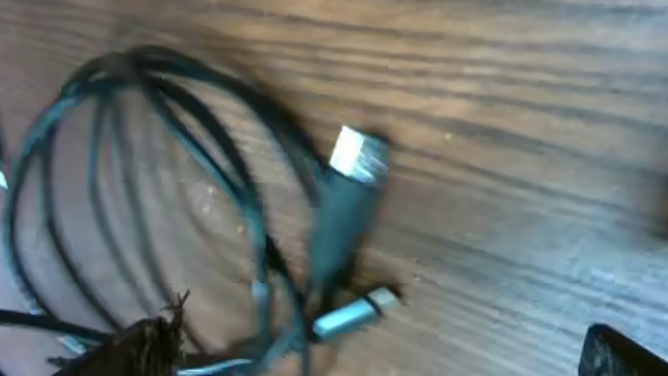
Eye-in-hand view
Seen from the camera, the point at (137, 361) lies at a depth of 0.08 m.
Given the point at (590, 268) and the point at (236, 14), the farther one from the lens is the point at (236, 14).
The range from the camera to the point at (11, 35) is 0.28 m.
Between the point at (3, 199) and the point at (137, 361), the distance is 0.37 m.
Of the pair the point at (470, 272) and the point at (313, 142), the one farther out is the point at (313, 142).
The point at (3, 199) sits 0.39 m from the camera.
